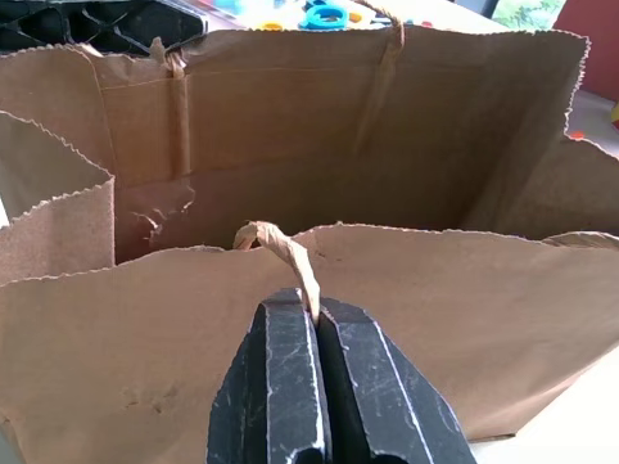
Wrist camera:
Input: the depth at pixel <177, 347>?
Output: 117 mm.
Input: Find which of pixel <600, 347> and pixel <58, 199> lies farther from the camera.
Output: Pixel <600, 347>.
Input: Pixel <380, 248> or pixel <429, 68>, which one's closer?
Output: Pixel <380, 248>.
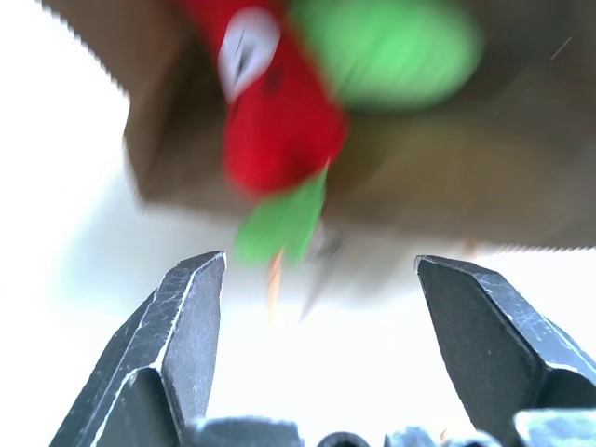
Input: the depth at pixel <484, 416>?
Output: 74 mm.
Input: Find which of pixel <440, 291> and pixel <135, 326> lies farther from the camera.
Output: Pixel <440, 291>.
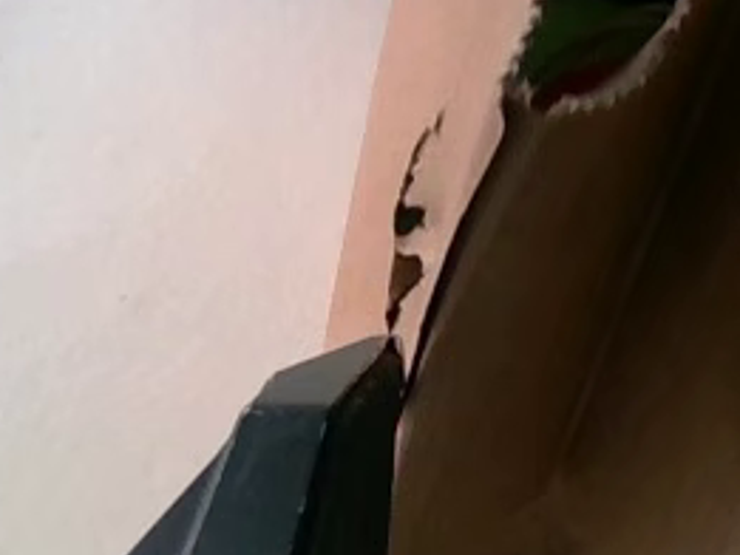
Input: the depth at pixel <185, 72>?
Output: 259 mm.
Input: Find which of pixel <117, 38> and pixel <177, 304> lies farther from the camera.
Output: Pixel <117, 38>.
